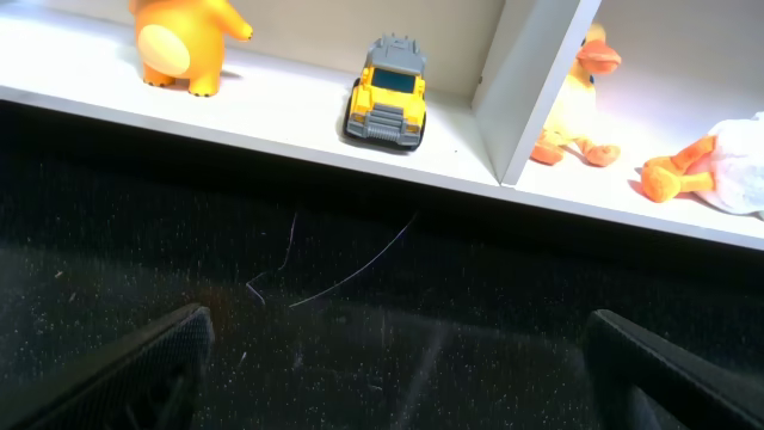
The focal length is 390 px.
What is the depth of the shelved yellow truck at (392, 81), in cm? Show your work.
True span ≈ 8.3 cm
Edge pixels: (380, 142), (402, 38)
Apparent span = √((402 - 380)² + (142 - 38)²) = 106 px
Depth = focal length · true span / apparent span = 390 · 8.3 / 106 = 30.5 cm
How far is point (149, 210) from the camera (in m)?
0.343
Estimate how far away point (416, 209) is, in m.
0.428
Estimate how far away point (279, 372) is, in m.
0.247
